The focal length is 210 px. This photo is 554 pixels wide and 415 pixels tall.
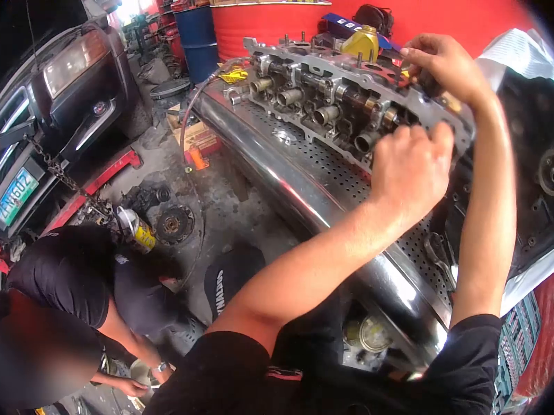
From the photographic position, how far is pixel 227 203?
109.2 cm

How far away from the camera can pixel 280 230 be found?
40.34 inches

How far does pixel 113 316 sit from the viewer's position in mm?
363

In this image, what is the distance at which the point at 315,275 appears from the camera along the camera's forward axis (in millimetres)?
232

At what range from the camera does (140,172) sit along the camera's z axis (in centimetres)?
119.4

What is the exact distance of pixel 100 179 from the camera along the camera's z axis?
992mm

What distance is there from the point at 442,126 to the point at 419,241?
0.801ft

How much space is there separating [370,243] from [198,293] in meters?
0.863

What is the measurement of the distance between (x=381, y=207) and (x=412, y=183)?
4.2 centimetres

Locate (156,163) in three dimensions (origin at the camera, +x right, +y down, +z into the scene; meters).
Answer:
(-0.806, -0.305, 1.248)

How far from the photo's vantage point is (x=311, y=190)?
1.228 ft

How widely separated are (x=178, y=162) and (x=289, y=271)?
1.256m

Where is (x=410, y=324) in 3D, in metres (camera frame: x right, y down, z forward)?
(0.239, 0.204, 0.280)

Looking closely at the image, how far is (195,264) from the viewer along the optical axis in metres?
0.926

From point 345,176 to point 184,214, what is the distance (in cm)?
87.6

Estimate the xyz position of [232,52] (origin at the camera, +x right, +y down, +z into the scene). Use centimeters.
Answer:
(-20.2, -74.9, 80.8)

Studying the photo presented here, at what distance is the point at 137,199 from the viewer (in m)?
1.062
